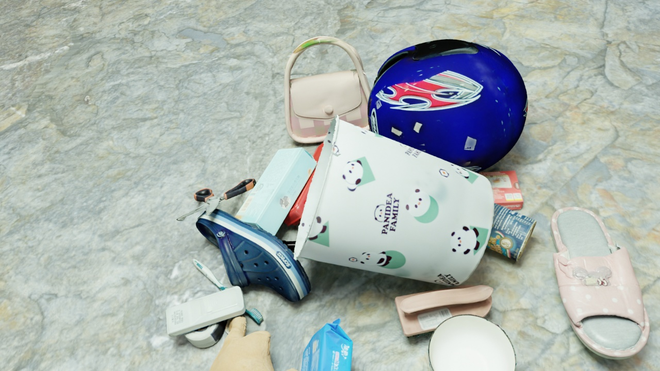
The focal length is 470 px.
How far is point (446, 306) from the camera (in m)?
0.691
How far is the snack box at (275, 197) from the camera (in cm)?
87.1
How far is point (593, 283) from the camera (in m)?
0.695
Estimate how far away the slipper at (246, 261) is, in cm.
81.0
